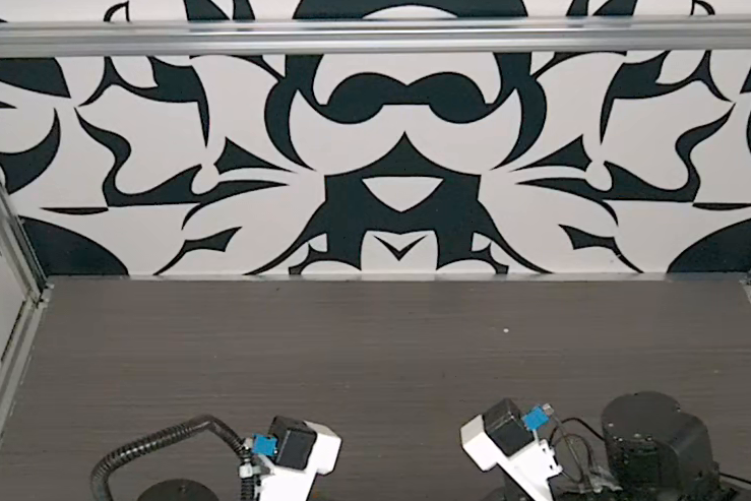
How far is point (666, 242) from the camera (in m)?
1.230
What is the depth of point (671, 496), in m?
0.537
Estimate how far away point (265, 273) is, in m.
1.270
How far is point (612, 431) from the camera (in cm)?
54.5
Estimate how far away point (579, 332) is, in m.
1.201
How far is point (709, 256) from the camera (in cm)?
125.1
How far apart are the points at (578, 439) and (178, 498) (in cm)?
30.1
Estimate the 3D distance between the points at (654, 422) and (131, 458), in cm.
34.9
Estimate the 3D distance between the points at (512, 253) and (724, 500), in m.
0.741
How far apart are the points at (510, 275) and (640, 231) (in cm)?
21.3
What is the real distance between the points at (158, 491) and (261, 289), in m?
0.767
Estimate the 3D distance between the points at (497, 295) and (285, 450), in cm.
78.1
